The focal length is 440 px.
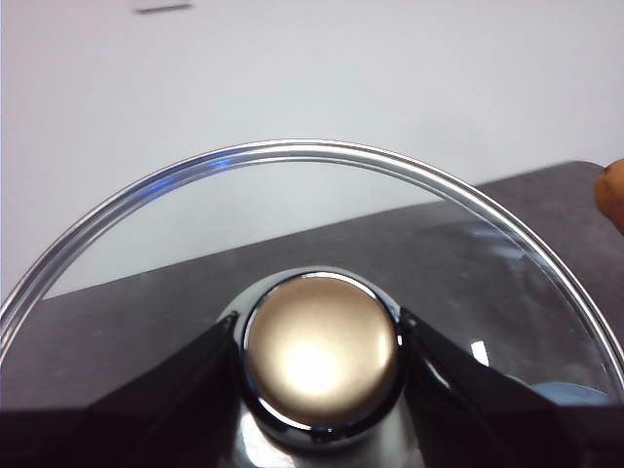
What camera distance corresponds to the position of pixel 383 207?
1.04 meters

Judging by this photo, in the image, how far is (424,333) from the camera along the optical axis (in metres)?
0.11

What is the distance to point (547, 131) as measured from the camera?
3.640ft

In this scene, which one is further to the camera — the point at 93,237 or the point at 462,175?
the point at 462,175

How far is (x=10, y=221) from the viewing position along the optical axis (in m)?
0.74

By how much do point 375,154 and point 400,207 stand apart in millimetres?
860

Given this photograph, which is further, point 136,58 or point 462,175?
point 462,175

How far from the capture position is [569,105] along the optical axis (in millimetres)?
1088

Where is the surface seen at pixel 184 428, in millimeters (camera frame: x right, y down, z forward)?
(-25, 36, 83)

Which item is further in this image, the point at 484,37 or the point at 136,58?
the point at 484,37

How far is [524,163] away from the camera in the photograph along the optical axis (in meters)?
1.14

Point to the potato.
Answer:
[612, 194]

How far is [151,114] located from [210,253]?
1.022 ft

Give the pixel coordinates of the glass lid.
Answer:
(322, 153)

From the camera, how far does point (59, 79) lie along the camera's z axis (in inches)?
26.27

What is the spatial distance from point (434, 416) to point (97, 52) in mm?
741

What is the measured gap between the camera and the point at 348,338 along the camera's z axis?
9.7 centimetres

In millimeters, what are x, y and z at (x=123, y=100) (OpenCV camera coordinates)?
(-314, -214, 713)
